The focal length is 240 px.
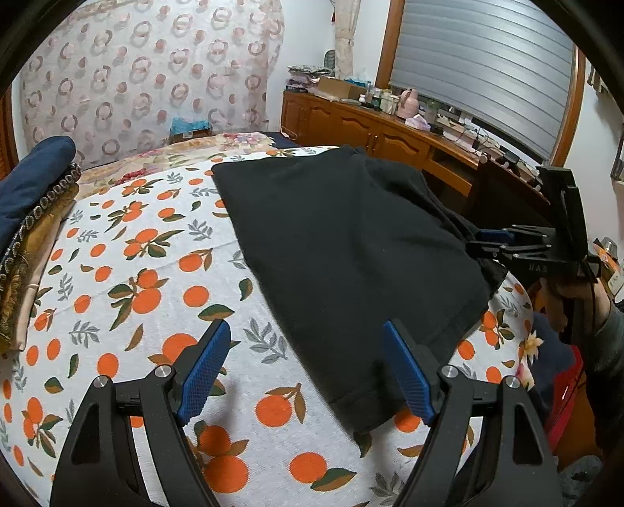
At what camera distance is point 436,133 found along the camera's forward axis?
121.4 centimetres

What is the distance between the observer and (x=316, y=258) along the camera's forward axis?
0.650 feet

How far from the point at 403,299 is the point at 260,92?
2233 mm

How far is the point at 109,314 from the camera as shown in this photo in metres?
0.141

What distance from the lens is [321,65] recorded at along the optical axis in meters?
1.805

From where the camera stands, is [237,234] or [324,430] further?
[237,234]

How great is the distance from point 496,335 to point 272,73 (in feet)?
7.733

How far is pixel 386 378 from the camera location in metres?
0.130

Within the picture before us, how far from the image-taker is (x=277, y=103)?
1904 mm

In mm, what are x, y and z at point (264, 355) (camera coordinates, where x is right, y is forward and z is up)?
(-26, 147, -60)

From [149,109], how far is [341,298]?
2.090 meters

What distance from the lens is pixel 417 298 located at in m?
0.172

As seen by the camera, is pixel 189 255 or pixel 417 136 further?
pixel 417 136

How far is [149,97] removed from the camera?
1251mm

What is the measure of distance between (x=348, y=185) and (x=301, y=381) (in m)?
0.223

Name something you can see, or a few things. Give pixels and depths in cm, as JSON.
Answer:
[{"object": "orange-print bedsheet", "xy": [156, 281], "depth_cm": 17.2}]

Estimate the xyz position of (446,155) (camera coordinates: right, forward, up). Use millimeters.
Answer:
(771, 1068, 581)
